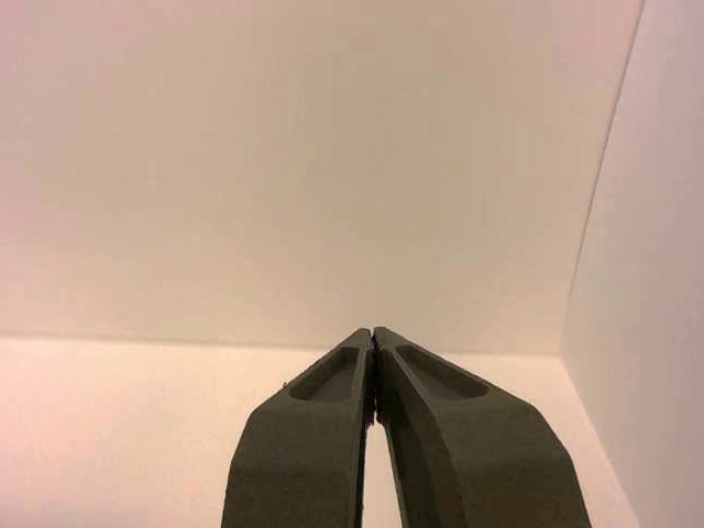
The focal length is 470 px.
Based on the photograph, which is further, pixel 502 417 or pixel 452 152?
pixel 452 152

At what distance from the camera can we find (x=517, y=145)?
1.692ft

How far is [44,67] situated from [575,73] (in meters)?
0.561

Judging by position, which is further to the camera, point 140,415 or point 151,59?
point 140,415

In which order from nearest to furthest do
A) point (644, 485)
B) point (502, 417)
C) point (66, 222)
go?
point (502, 417)
point (644, 485)
point (66, 222)

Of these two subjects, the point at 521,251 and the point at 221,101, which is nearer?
the point at 221,101

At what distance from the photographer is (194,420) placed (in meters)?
0.571

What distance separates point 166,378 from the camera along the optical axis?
63.1cm

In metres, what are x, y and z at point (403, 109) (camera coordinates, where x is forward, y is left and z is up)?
(0.498, -0.055, 0.165)

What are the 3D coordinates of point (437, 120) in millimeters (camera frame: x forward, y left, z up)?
(504, -92, 155)

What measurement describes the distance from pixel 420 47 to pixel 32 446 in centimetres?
61.9

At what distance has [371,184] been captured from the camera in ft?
1.765

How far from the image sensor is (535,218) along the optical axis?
1.824 ft

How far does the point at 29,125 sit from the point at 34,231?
5.37 inches

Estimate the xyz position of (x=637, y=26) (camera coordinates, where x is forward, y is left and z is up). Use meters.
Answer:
(0.463, -0.284, 0.237)

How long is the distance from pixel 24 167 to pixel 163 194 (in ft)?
0.546

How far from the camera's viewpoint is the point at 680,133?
0.413 m

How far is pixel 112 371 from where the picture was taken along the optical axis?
2.108 feet

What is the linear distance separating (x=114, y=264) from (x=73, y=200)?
0.093 meters

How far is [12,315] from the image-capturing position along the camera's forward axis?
0.649m

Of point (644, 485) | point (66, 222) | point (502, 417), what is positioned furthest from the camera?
point (66, 222)

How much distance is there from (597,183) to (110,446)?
640 mm

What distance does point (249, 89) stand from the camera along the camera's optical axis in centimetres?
49.3
